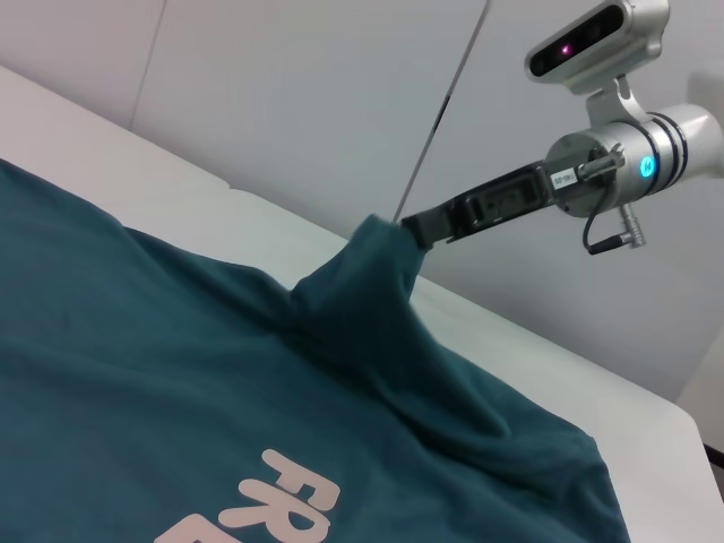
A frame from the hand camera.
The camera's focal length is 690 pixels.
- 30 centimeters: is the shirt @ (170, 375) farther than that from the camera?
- Yes.
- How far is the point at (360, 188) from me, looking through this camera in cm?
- 86.1 centimeters.
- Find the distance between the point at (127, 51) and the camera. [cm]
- 92.1 centimeters.
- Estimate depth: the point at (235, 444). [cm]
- 37.4 centimeters.
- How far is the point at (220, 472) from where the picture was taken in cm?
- 35.1 centimeters.
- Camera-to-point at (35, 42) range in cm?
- 96.1 centimeters.
